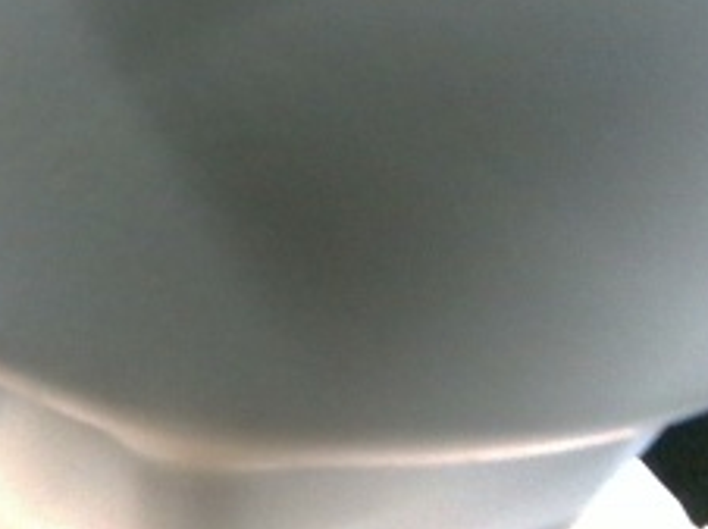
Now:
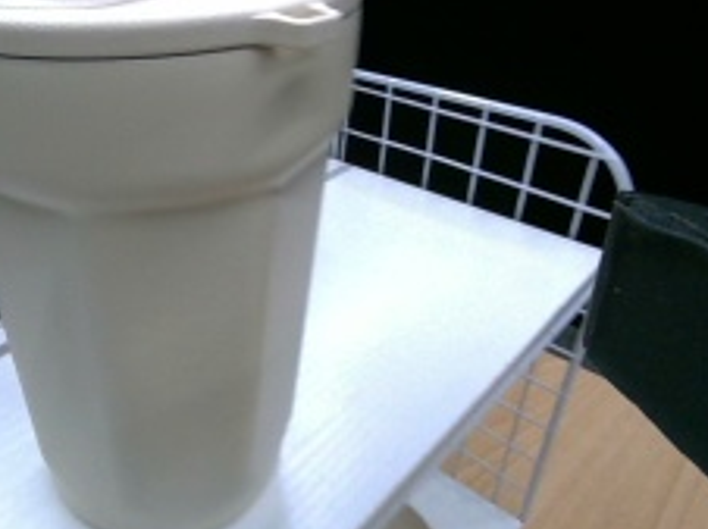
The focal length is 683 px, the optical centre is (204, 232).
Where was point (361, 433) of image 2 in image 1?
out of view
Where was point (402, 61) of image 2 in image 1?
out of view
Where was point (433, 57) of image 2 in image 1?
out of view
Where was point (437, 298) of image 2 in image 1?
out of view
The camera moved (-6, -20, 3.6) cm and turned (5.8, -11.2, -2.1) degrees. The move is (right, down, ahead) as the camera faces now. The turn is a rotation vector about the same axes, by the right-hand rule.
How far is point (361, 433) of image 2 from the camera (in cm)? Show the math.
Match in image 1: out of view, so can't triangulate
Depth: about 21.1 cm
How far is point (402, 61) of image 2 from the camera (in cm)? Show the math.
Match in image 1: out of view, so can't triangulate
Depth: about 71.8 cm
